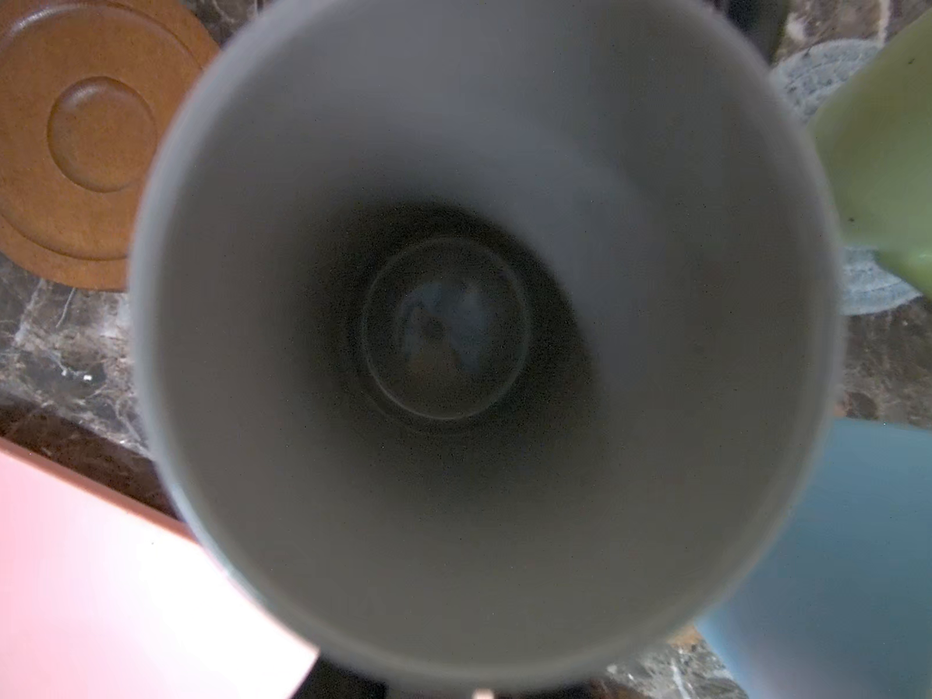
[request] What's the straight-line gap from fingertip to the grey cup at column 490, row 549?
[A] 4 cm
[B] 6 cm
[reply] A
